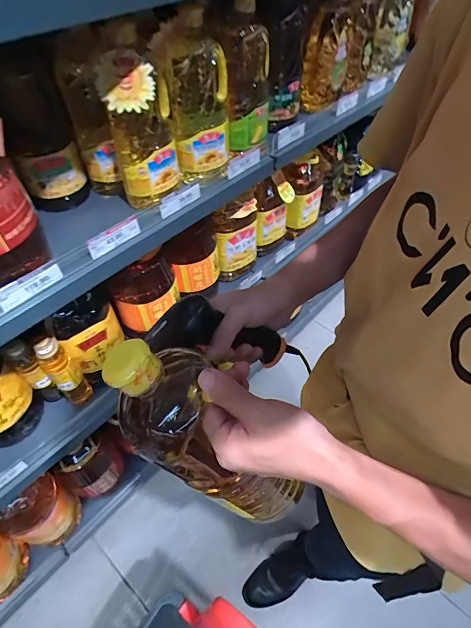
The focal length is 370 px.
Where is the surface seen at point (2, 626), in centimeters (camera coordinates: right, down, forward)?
(-60.9, 81.5, 95.6)

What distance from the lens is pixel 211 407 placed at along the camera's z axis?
0.310 metres

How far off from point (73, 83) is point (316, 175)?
71.9 centimetres

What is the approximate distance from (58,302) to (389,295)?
50.7 cm

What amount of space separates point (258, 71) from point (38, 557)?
1.291m

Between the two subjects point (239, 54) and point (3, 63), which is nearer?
point (3, 63)

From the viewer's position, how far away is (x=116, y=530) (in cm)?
109.8

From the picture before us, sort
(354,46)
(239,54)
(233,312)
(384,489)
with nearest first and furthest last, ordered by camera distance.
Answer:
1. (384,489)
2. (233,312)
3. (239,54)
4. (354,46)

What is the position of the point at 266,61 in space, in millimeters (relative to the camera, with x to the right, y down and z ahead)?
(61, -492, 713)

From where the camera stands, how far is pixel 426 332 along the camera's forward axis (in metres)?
0.273

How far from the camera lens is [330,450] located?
0.284 metres

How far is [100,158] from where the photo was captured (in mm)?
689

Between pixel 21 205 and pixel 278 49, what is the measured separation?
0.619 m

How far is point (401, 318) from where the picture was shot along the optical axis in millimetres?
299

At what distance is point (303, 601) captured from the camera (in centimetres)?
107.4

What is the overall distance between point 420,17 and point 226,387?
143.5cm

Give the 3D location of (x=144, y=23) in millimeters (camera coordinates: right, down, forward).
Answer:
(-141, -451, 568)

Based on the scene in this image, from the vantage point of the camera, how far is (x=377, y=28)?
99.5cm

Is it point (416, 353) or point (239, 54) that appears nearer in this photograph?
point (416, 353)

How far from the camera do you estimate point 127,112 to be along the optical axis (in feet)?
1.895

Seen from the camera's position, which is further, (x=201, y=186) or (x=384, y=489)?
(x=201, y=186)

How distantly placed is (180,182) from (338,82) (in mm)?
543

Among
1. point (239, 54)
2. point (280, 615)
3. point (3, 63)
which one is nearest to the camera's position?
point (3, 63)
